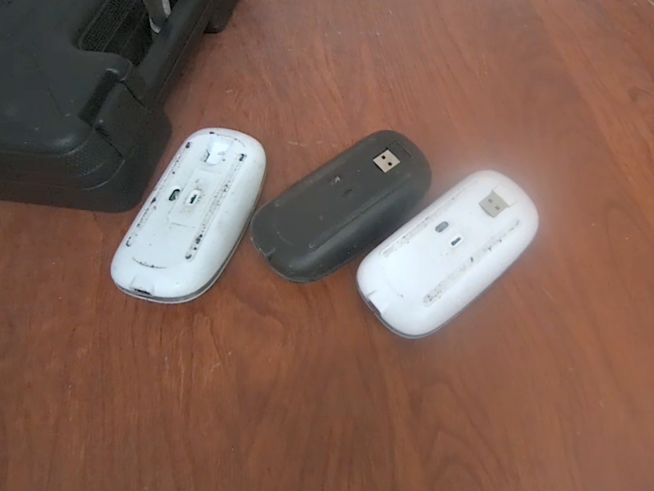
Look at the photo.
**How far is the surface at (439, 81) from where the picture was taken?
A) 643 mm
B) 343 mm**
B

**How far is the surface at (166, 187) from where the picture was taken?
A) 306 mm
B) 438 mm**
A

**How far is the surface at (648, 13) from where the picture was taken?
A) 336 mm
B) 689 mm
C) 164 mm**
A

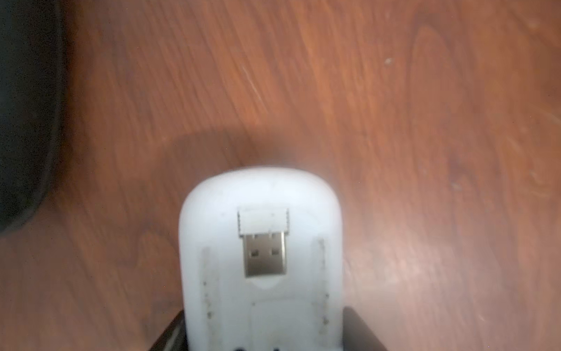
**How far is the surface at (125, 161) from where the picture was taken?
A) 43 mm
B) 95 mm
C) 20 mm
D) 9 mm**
B

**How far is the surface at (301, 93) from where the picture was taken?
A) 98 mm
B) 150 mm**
A

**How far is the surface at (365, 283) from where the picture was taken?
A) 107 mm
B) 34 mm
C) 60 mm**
A

